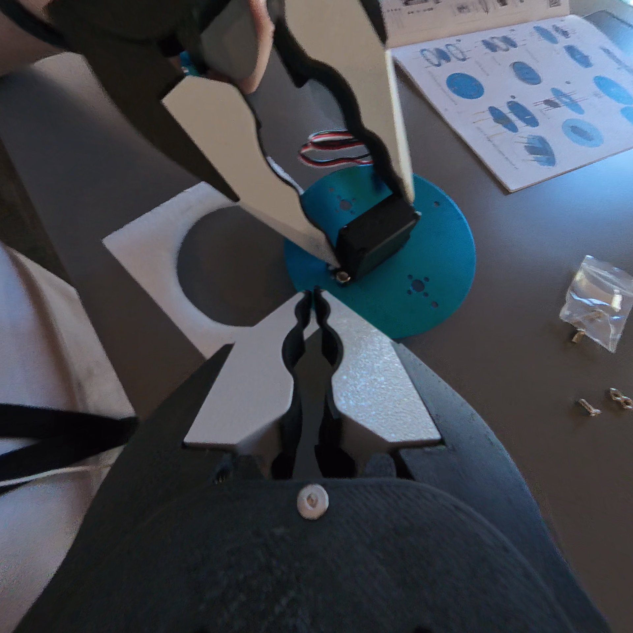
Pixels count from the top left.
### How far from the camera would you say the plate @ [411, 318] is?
15.4 cm

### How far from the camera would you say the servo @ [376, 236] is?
13.2 cm

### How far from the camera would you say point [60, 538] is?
12.0 cm

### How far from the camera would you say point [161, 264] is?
15.8 cm

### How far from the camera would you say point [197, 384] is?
8.0 cm

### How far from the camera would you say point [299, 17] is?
9.3 cm

